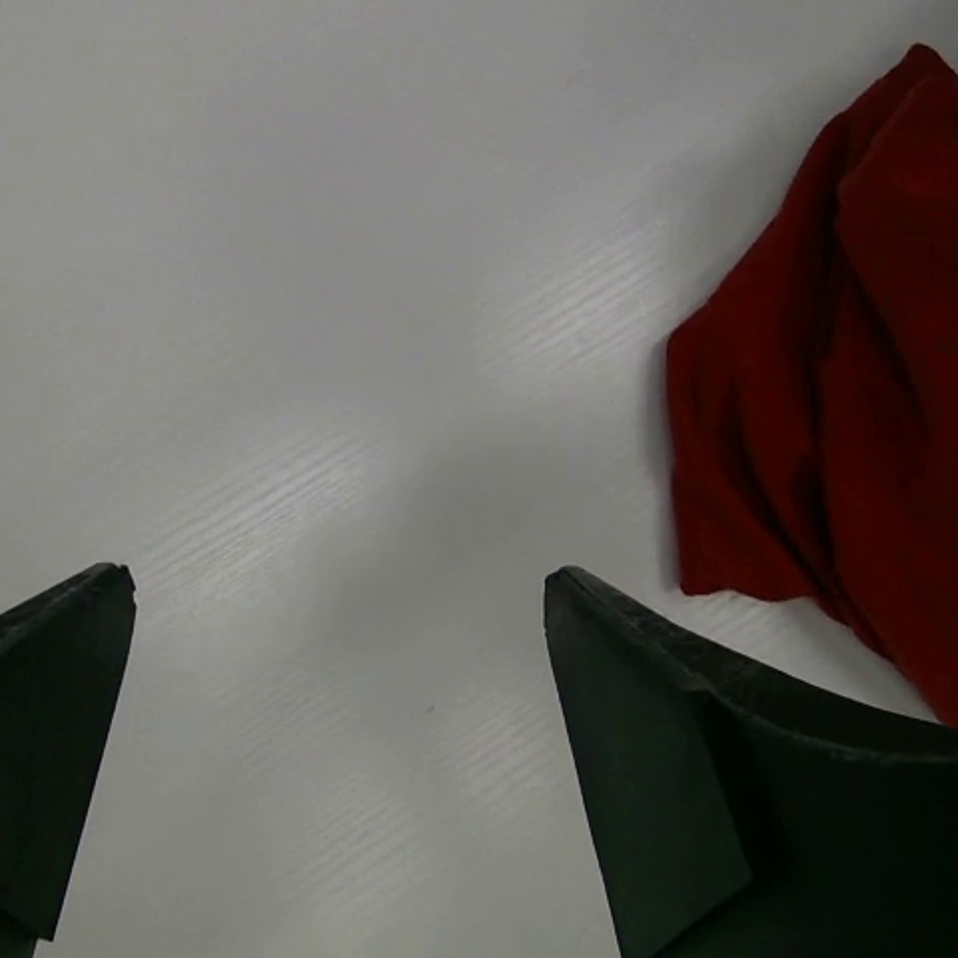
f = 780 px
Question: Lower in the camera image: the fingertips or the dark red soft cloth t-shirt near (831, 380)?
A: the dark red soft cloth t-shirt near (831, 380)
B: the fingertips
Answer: B: the fingertips

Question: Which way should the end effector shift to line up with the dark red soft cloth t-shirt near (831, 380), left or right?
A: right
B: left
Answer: A: right

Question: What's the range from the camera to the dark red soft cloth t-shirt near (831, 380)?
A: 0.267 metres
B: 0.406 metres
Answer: A: 0.267 metres

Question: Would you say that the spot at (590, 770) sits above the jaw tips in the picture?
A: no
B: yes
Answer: A: no

